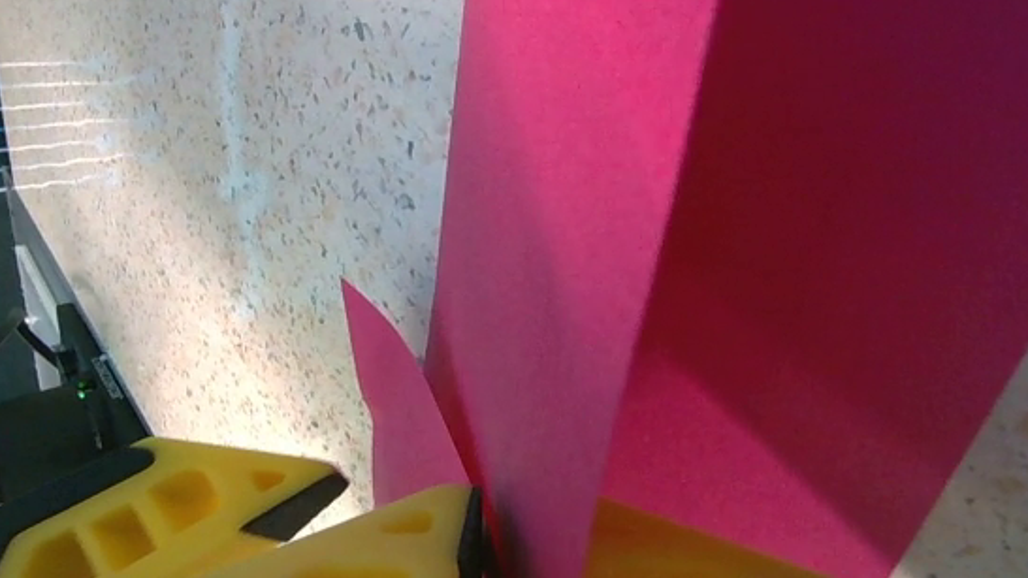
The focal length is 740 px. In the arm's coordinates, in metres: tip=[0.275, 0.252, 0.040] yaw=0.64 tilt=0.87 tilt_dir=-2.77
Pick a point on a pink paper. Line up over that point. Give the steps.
Pink paper: at (861, 55)
Where the gripper would land: (505, 520)
Gap right in the image ~ 0.032 m
Gap up in the image ~ 0.056 m
Image right, in the arm's axes = (cos(yaw), sin(yaw)) = (cos(0.64), sin(0.64)) = (0.802, 0.597)
Image up, in the arm's axes = (-sin(yaw), cos(yaw)) = (-0.597, 0.802)
Move = gap right * image right + gap up * image up = 0.032 * (0.802, 0.597) + 0.056 * (-0.597, 0.802) = (-0.008, 0.064) m
Target = tip + move = (0.275, 0.252) + (-0.008, 0.064) = (0.267, 0.316) m
Length of the move = sqrt((-0.008)**2 + 0.064**2) = 0.064 m
Lined up before moving (within 0.02 m)? 0.064 >= 0.02, so no
